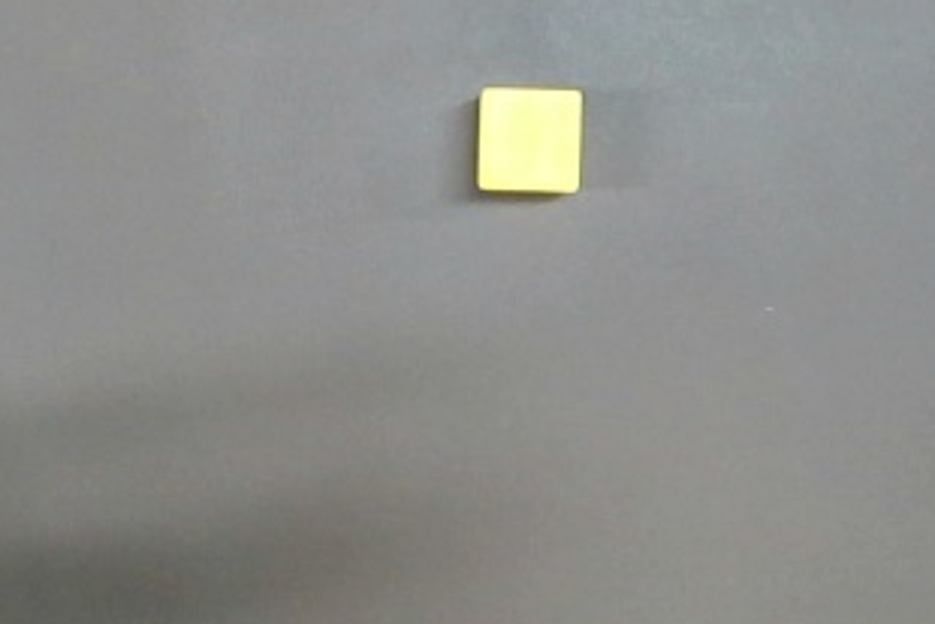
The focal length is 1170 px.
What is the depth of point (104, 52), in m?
0.613
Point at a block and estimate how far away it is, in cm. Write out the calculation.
Pixel: (532, 140)
Edge pixels: (527, 88), (527, 197)
Size in the image = 197 - 88 = 109 px
True size ≈ 5.4 cm
Depth = focal length × true size / size in the image = 1170 × 5.4 / 109 = 58.0 cm
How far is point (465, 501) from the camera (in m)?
0.632
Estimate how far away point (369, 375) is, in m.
0.627
